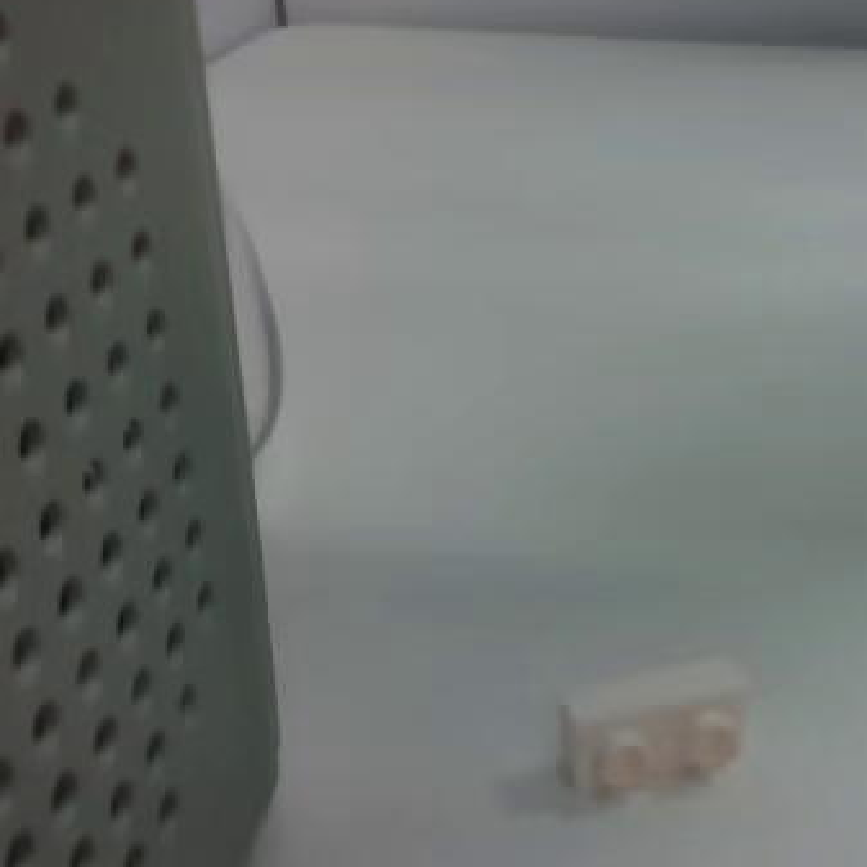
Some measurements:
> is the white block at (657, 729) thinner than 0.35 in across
no
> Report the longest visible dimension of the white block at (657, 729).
1.3 in
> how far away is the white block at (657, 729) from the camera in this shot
10.5 in
